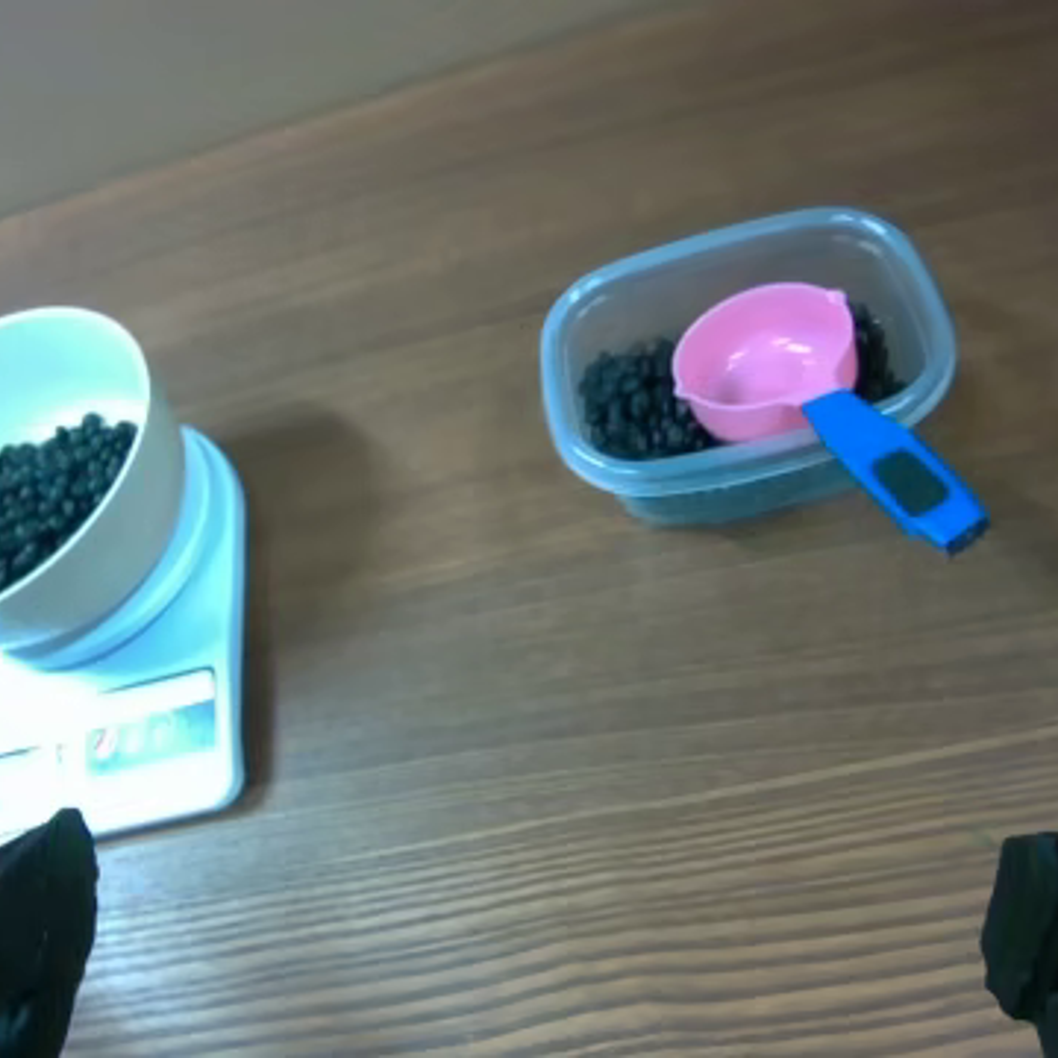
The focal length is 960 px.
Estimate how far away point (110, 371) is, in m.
0.467
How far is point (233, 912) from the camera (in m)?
0.396
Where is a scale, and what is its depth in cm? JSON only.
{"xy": [92, 715], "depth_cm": 43.3}
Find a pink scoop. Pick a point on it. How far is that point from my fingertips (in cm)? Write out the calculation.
Where the fingertips would meet: pixel (555, 877), depth: about 9.5 cm
Pink scoop: pixel (765, 351), depth: about 41.4 cm
Ahead = object depth - fingertip depth = 41.4 - 9.5 = 31.9 cm
Right of the fingertips: about 9.1 cm
Down from the fingertips: about -11.1 cm
Distance = sqrt(ahead^2 + right^2 + down^2) = sqrt(31.9^2 + 9.1^2 + (-11.1)^2) = 35.0 cm
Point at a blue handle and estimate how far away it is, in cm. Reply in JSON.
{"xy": [897, 468], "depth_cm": 32.2}
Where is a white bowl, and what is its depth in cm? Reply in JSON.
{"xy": [48, 365], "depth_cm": 47.3}
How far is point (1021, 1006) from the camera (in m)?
0.093
